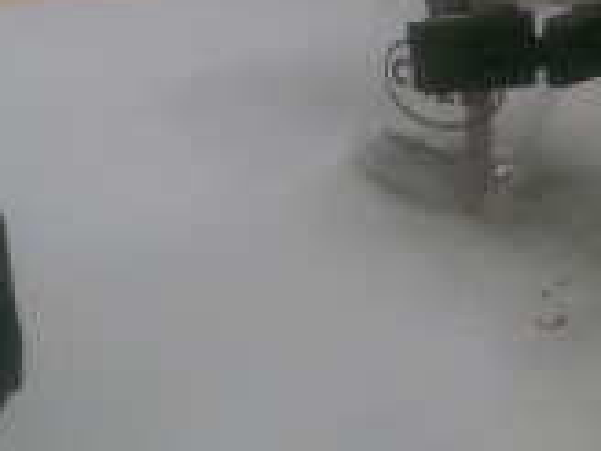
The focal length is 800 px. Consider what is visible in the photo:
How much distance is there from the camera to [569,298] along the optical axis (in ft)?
0.876

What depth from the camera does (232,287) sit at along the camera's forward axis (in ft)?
0.805

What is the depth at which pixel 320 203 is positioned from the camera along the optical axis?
0.294 meters

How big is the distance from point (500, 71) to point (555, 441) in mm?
110

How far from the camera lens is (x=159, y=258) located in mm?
252

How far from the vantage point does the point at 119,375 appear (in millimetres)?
209

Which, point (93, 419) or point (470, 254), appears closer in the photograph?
point (93, 419)

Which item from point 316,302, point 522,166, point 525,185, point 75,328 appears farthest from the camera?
point 525,185

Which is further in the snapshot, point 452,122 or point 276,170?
point 276,170

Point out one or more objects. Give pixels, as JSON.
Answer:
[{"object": "clear jar", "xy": [445, 122]}]

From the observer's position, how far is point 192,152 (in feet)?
1.016

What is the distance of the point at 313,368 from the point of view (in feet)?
0.728

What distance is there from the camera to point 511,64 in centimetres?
24.3

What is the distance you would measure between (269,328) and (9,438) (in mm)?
77

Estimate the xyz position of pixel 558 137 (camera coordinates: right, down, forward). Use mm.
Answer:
(121, -41, 371)

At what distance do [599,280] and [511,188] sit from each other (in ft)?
0.156

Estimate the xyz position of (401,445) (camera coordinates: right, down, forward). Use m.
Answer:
(0.026, 0.056, 0.204)
